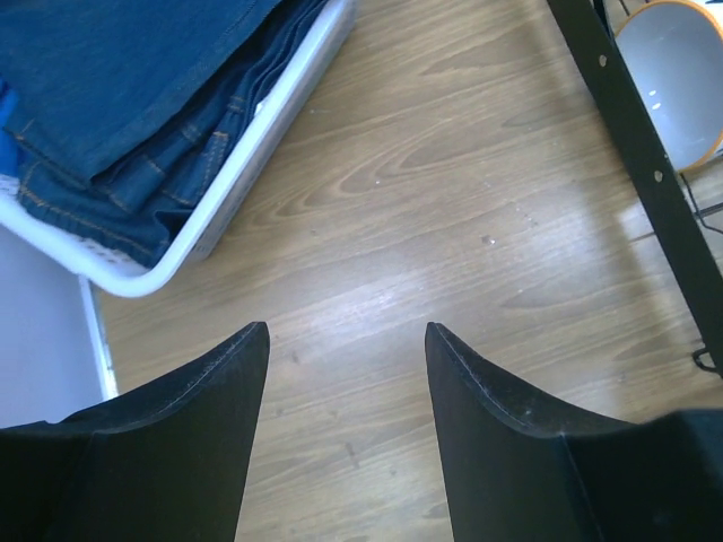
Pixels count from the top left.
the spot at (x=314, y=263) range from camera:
395 millimetres
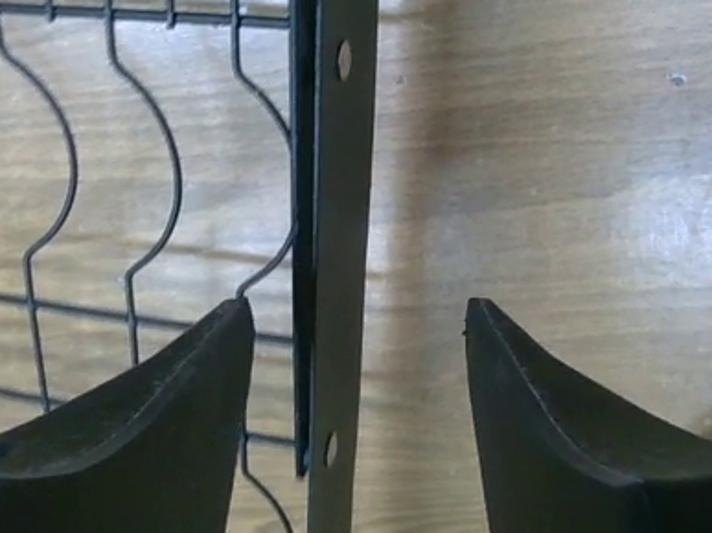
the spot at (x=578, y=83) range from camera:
188 millimetres
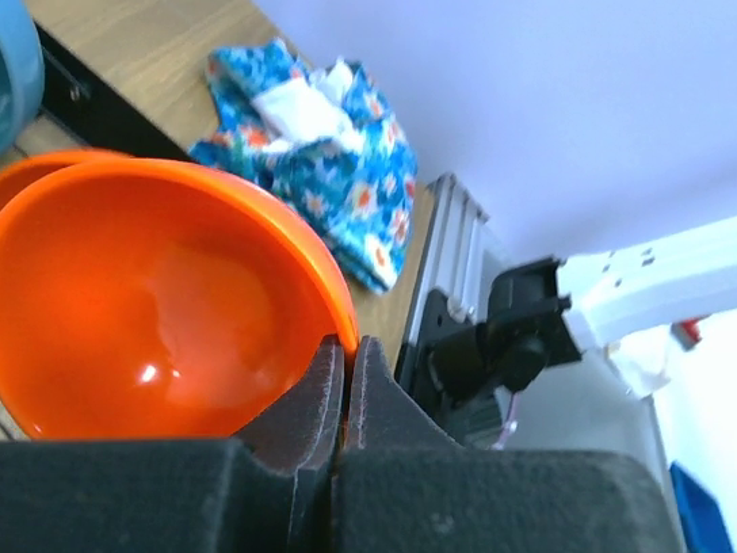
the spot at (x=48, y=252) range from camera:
151 millimetres
